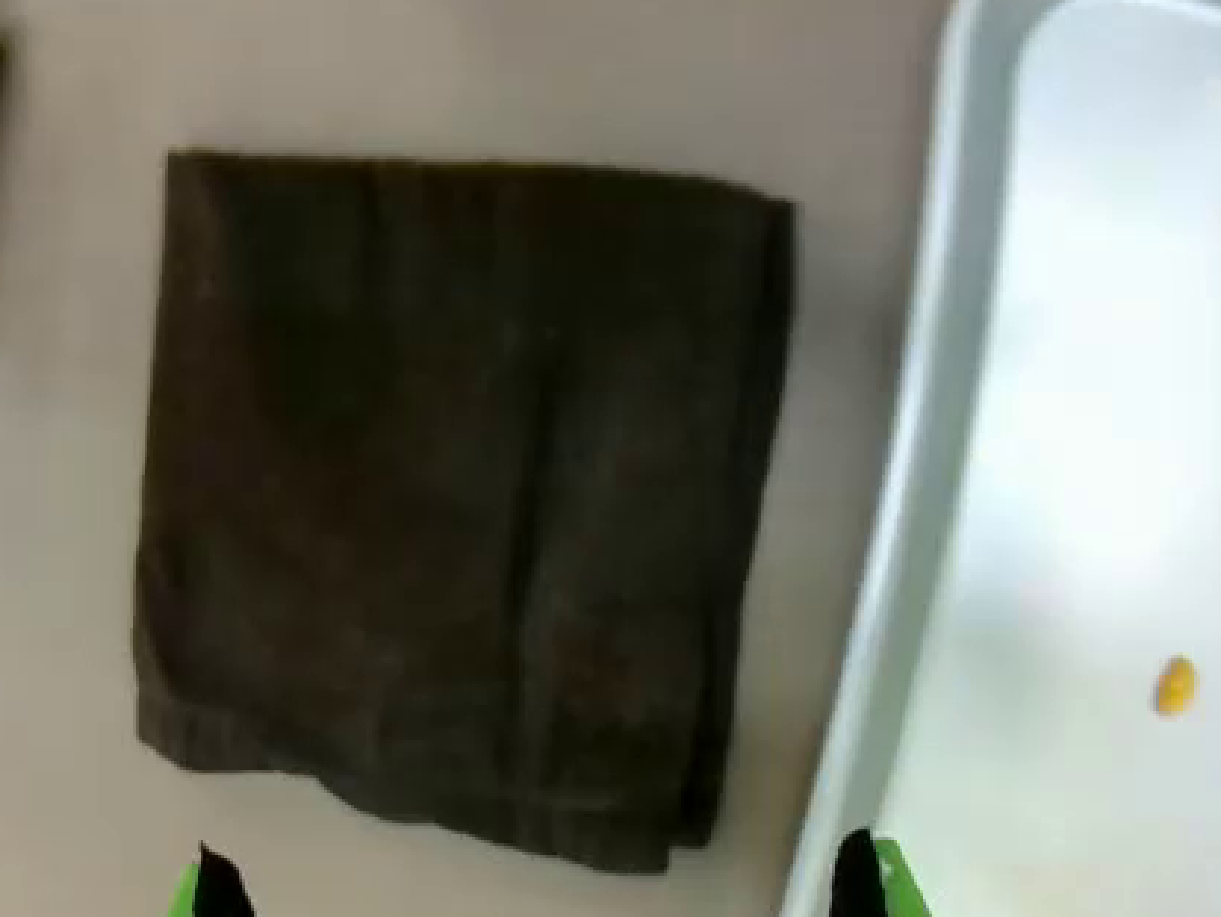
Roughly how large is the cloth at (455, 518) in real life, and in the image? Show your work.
Actual span ≈ 15.9 cm
Opposite edges: (431, 821), (485, 166)
Span in pixels = √((485 - 431)² + (821 - 166)²) = 657 px
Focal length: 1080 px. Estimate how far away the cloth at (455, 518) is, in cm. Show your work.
Distance = focal length · actual span / span in pixels = 1080 · 15.9 / 657 = 26.1 cm
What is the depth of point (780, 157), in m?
0.22
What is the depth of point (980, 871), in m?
0.22
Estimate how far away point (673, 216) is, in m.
0.22
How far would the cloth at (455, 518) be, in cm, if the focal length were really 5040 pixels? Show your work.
Distance = focal length · actual span / span in pixels = 5040 · 15.9 / 657 = 122.0 cm
